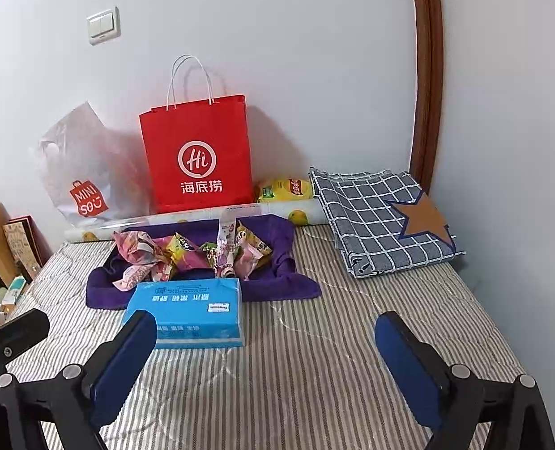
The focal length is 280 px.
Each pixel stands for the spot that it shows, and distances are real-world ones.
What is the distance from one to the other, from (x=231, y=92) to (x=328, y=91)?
232mm

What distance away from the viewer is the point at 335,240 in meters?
0.505

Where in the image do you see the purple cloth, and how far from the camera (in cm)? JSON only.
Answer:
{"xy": [288, 283], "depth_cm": 41.1}

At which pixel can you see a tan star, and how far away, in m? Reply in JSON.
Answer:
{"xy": [424, 217], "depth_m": 0.537}

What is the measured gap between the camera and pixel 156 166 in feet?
1.839

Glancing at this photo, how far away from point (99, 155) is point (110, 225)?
166mm

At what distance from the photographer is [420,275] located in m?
0.451

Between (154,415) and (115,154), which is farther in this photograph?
(115,154)

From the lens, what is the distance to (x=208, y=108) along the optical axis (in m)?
0.501

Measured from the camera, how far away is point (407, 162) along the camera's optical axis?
0.723 metres

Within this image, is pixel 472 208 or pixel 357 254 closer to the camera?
pixel 357 254

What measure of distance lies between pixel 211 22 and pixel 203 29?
0.94 inches

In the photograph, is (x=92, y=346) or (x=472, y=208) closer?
(x=92, y=346)

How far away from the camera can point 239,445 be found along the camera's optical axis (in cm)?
21.7

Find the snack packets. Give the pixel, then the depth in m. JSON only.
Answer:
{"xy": [190, 257], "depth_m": 0.443}

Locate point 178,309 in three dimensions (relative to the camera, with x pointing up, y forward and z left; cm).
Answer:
(-10.6, 31.7, 12.4)

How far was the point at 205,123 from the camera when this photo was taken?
0.519 metres

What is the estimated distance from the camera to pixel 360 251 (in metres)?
0.460

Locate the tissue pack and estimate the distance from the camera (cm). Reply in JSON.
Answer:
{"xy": [190, 313], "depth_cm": 31.5}

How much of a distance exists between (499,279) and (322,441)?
479 millimetres

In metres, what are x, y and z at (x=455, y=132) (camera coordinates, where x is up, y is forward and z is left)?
(0.230, 0.542, -0.434)
